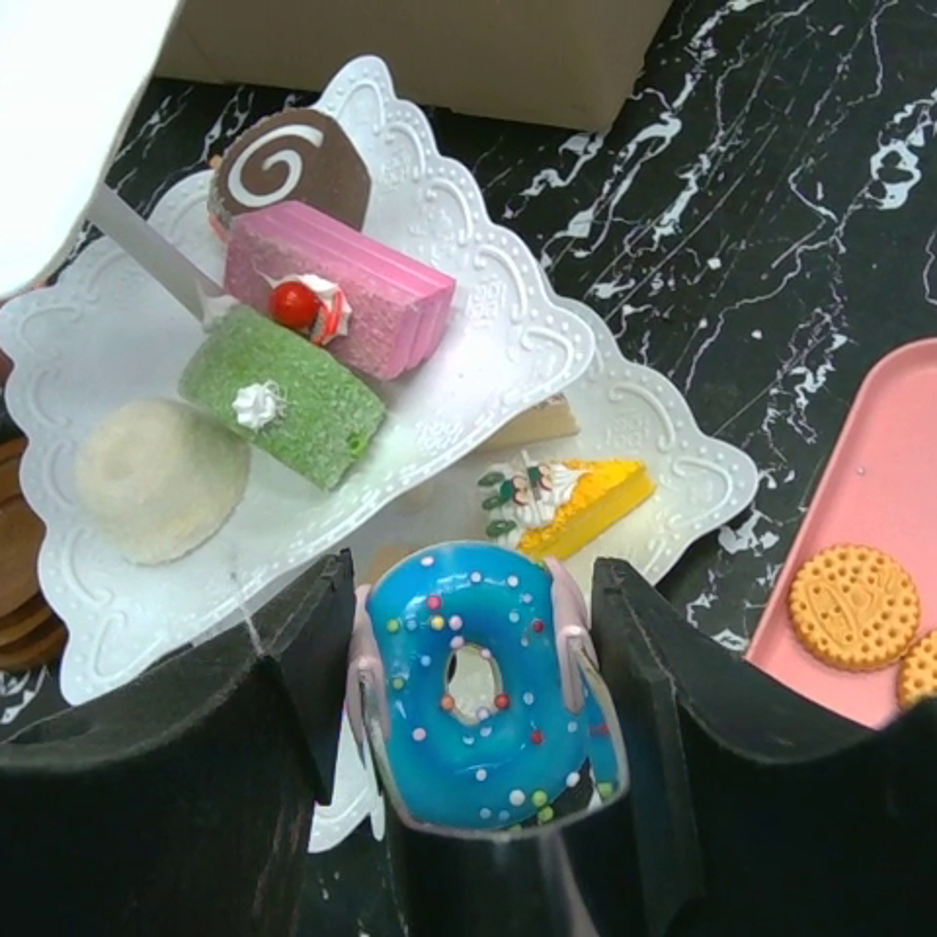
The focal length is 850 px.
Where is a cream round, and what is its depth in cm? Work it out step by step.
Position in the image: (162, 481)
Edge pixels: (99, 424), (217, 528)
Apparent span = sqrt((217 - 99)^2 + (528 - 424)^2) = 157 px
Real span: about 5.2 cm
Depth = focal length * real span / apparent span = 850 * 5.2 / 157 = 28.2 cm
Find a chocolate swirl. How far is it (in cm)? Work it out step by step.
Position in the image: (285, 172)
Edge pixels: (216, 167), (368, 169)
Apparent span = sqrt((368 - 216)^2 + (169 - 167)^2) = 152 px
Real span: about 5.6 cm
Depth = focal length * real span / apparent span = 850 * 5.6 / 152 = 31.3 cm
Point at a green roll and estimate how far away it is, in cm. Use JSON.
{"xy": [282, 397], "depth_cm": 24.3}
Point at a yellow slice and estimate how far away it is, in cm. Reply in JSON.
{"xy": [576, 504], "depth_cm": 35.5}
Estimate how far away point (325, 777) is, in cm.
12.0
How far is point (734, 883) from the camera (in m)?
0.061
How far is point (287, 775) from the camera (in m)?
0.102
